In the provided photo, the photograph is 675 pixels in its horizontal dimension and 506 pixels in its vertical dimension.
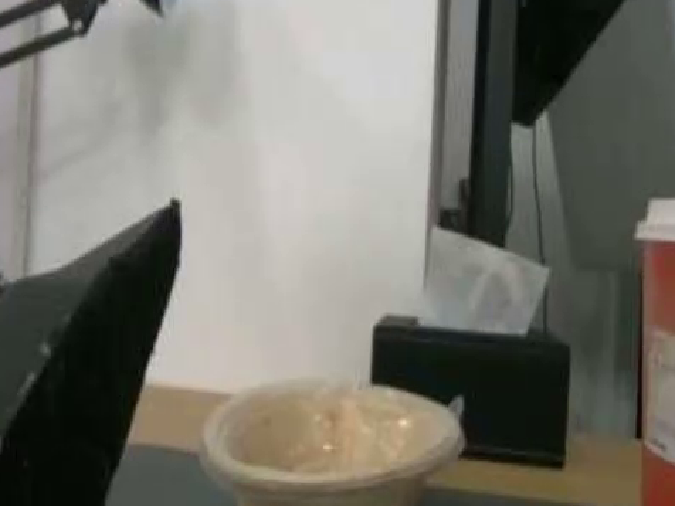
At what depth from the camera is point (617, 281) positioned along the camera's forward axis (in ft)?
8.95

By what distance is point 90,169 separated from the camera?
0.95m

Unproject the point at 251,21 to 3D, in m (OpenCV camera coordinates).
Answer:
(-0.109, -0.226, 0.905)

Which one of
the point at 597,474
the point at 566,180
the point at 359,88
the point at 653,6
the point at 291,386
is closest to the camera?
the point at 291,386

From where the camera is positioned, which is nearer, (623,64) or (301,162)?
(301,162)

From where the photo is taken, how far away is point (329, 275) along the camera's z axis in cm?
88.0

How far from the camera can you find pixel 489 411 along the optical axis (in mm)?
679

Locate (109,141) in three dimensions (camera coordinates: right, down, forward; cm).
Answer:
(-30.2, -11.3, 94.3)

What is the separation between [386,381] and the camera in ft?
2.26

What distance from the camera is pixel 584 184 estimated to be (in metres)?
2.00

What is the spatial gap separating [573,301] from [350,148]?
2.15 meters

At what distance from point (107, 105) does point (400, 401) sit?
1.977 feet

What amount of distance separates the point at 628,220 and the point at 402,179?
4.247 feet

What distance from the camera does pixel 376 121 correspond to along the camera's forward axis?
34.27 inches

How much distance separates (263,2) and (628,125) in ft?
4.09

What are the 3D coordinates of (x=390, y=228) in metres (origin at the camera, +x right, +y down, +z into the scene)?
(0.069, -0.023, 0.865)

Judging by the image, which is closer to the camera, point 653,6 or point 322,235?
point 322,235

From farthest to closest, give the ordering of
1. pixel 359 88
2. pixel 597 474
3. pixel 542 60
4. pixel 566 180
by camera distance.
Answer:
1. pixel 566 180
2. pixel 542 60
3. pixel 359 88
4. pixel 597 474

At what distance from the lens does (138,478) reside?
559 millimetres

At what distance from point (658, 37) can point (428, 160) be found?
3.489 feet

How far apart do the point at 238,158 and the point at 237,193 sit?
0.114ft

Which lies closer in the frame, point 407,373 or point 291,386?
point 291,386

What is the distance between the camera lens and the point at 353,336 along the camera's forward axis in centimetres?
87.3
